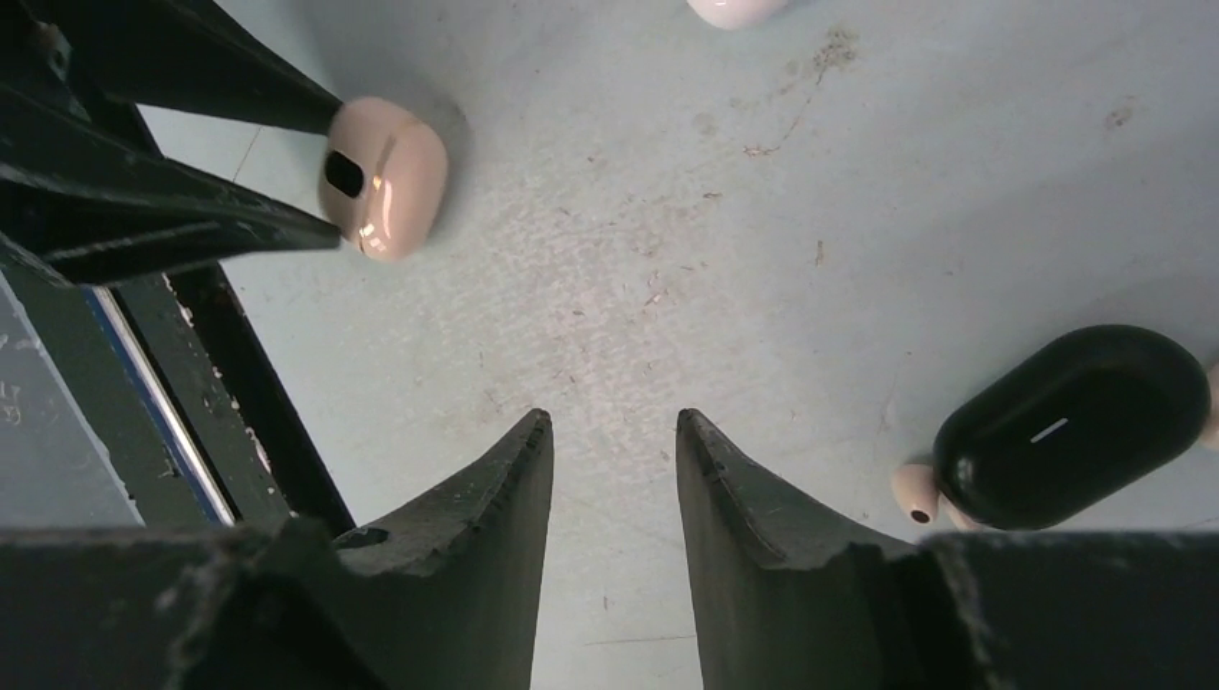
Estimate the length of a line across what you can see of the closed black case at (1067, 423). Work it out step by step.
Actual size ≈ 3.9 cm
Opposite edges: (1031, 358), (1108, 495)
Size in the image = sqrt((1108 - 1031)^2 + (495 - 358)^2) = 157 px
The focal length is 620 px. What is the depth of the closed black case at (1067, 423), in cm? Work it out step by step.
Depth = focal length * actual size / size in the image = 620 * 3.9 / 157 = 15.4 cm
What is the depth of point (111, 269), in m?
0.190
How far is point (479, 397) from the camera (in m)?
0.249
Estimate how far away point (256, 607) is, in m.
0.035
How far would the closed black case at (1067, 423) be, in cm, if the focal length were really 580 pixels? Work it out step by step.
Depth = focal length * actual size / size in the image = 580 * 3.9 / 157 = 14.4 cm
